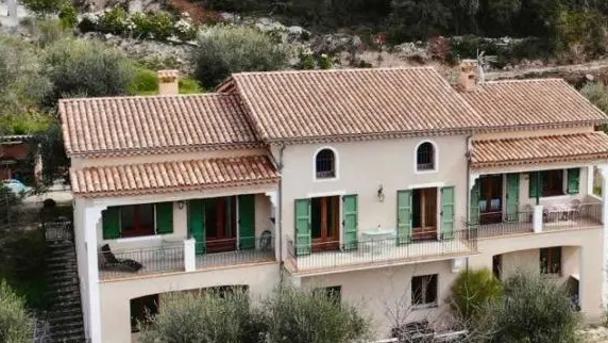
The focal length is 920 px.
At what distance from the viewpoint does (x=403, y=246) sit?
2449 cm

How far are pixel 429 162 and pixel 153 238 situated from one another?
7460 mm

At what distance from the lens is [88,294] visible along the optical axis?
2337 centimetres

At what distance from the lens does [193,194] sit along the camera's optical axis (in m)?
23.0

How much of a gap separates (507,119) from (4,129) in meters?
17.4

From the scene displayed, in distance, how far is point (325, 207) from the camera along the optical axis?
2421cm

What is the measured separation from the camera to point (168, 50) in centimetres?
4274

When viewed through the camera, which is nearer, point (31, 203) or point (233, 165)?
point (233, 165)

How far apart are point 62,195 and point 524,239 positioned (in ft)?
50.0

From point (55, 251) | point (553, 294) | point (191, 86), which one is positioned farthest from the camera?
point (191, 86)

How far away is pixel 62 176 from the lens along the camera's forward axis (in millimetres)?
30293

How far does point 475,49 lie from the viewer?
4372 cm

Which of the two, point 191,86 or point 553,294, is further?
point 191,86

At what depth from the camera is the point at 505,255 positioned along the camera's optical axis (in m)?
26.7

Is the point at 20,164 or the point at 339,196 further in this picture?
the point at 20,164

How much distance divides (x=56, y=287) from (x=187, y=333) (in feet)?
23.4

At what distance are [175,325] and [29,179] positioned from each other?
11.9 metres

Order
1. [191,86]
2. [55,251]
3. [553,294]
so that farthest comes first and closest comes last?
[191,86], [55,251], [553,294]

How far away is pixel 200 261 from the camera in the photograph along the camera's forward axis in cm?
2378

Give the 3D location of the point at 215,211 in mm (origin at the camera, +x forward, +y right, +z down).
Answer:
(24411, -2264, 1017)

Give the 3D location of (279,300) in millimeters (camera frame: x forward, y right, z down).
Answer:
(22133, -557, 3030)

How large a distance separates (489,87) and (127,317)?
12.8 m

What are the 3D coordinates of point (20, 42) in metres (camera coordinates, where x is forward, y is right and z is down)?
(35.24, -10.40, -4.81)
